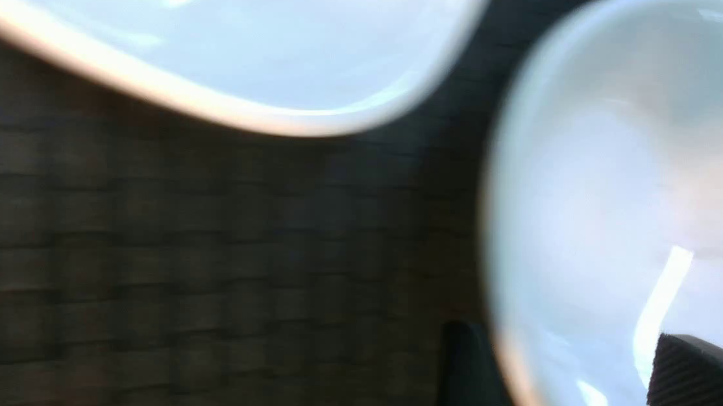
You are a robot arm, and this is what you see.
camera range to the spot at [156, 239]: 4.3 in
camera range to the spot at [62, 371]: 4.0 in
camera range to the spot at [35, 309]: 3.9 in
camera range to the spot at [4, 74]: 3.7 in
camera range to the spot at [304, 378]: 5.1 in
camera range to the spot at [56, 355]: 4.0 in
